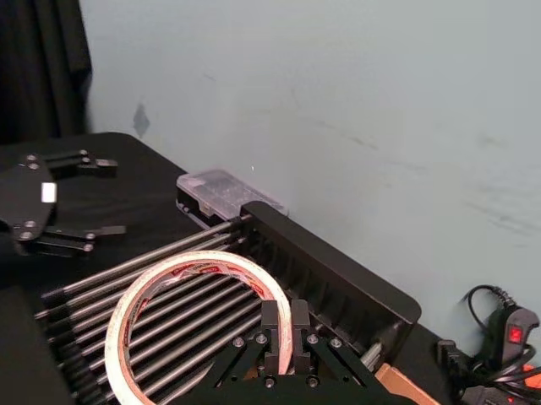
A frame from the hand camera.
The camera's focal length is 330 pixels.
Input: Point (x=452, y=90) closer than 600 mm to the lens? Return a boolean.
Output: true
Input: Is a black box in the frame? Return a boolean.
Output: true
Input: depth of the white tape at (x=195, y=264)
Output: 189 mm
Input: How far away from the viewer does point (x=355, y=257) sit?
Output: 425 mm
